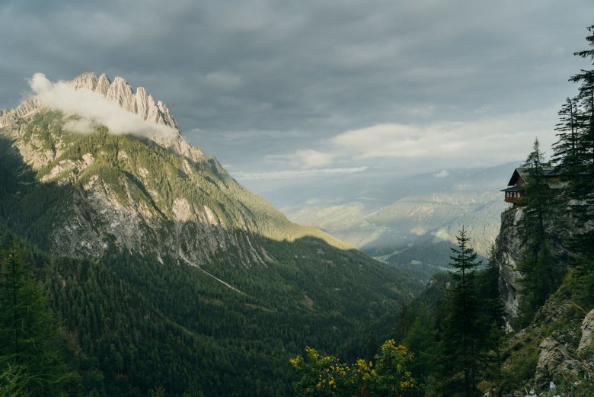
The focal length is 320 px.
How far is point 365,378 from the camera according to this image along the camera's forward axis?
23.5 metres

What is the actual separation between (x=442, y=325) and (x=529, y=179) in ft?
126

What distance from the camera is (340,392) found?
23500mm

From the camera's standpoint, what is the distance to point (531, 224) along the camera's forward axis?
48938 millimetres

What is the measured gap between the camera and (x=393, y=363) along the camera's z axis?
25891 millimetres

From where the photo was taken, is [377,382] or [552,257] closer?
[377,382]

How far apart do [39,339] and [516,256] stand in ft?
249

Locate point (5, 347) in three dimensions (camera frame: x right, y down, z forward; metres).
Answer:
(-26.00, 13.25, 28.41)

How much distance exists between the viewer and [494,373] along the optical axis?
2523 centimetres

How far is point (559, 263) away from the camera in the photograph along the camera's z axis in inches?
1986

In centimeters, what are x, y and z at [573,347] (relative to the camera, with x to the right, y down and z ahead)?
(1727, 927, 1986)

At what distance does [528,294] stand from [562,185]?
2563cm

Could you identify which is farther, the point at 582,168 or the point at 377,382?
the point at 582,168

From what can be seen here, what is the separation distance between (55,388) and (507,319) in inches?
2880

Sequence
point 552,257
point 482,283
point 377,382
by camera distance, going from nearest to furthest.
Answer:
point 377,382, point 552,257, point 482,283

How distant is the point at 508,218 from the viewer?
233 feet

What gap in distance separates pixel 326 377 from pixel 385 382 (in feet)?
15.6

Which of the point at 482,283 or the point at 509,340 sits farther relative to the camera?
the point at 482,283

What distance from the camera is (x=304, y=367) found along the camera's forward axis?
23.7 m

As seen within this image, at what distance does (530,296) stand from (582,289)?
51.5 feet

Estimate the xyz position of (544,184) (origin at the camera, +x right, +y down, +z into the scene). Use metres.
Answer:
(37.70, -2.20, 48.41)

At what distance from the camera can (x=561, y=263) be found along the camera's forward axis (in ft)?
165

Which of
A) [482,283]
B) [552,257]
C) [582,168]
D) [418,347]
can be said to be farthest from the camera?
[482,283]
